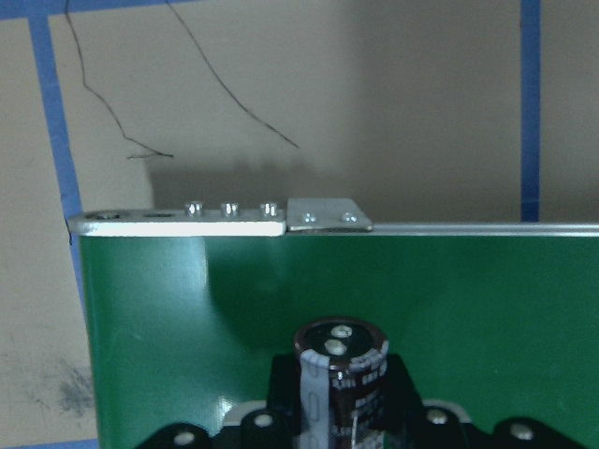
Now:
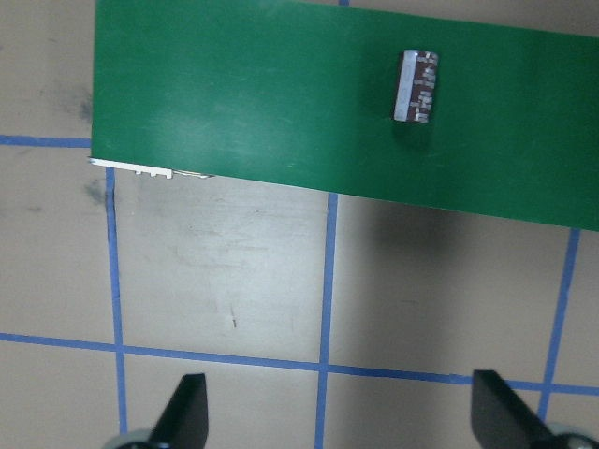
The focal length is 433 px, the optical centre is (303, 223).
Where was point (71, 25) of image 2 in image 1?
[21, 258]
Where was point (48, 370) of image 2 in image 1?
out of view
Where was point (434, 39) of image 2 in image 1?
out of view
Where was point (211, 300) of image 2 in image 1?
out of view
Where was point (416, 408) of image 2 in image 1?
out of view
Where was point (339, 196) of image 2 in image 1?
out of view
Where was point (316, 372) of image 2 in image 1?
out of view
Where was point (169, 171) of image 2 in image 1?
out of view
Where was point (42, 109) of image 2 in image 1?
out of view
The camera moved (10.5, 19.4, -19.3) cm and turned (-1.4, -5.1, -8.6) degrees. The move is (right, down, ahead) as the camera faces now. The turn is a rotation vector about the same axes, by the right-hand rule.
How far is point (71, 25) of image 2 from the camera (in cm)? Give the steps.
Match in image 1: (21, 258)
Lens distortion: small
Corrected for the turn = (21, 258) rotated by (1.4, 5.1, 8.6) degrees = (72, 208)
Parallax in y = 208 - 25 = 183 px
Pixels from centre = 208 - 223 = -15 px
Depth = (focal length × move down - pixels from centre × move ahead) / parallax = (433 × 19.4 - (-15) × (-19.3)) / 183 = (8400.2 - 289.5) / 183 = 8110.7 / 183 = 44.3 cm
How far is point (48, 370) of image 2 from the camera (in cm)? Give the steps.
Match in image 1: out of view, so can't triangulate
Depth ≈ 52.7 cm
